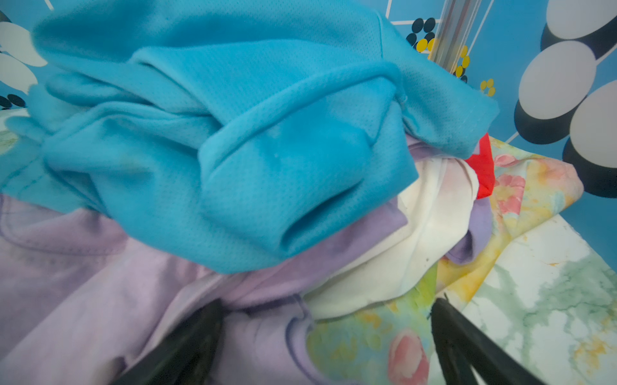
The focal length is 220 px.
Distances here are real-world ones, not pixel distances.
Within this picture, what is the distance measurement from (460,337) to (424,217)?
64 millimetres

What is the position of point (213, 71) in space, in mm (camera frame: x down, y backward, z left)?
(-40, -80, 42)

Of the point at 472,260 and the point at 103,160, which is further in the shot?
the point at 472,260

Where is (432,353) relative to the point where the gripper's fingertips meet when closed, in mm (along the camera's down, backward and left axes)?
(38, -28, -61)

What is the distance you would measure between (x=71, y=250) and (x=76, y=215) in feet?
0.043

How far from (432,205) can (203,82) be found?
0.434 feet

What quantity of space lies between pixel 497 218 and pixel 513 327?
0.071 metres

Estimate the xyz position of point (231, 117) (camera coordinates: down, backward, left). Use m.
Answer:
(-0.022, -0.073, 0.032)

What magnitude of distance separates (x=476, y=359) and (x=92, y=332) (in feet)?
0.398

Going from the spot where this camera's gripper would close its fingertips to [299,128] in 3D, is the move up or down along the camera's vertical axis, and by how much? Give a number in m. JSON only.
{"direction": "up", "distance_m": 0.070}

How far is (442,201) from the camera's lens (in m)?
0.141

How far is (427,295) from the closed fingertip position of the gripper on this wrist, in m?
0.078

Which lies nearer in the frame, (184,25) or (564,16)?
(184,25)

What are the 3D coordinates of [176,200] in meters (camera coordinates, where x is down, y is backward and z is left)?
(0.004, -0.074, 0.051)

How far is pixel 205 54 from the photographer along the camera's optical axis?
0.082 m

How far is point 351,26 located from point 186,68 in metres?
0.083

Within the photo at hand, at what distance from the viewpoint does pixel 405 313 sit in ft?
0.425

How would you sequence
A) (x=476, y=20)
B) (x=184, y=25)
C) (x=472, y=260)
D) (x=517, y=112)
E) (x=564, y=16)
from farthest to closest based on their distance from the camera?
(x=476, y=20), (x=517, y=112), (x=564, y=16), (x=472, y=260), (x=184, y=25)

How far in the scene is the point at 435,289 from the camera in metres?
0.141

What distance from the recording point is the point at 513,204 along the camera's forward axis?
0.188 metres

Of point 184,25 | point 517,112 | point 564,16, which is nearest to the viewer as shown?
point 184,25

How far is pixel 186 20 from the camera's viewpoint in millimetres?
96

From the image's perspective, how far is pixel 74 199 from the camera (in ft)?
0.296

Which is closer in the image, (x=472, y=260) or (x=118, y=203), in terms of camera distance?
(x=118, y=203)

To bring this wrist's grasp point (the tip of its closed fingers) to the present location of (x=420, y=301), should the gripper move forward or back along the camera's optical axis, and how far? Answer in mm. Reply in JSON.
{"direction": "forward", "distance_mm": 39}

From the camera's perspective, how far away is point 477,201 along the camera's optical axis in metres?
0.160

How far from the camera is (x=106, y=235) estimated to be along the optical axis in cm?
9.1
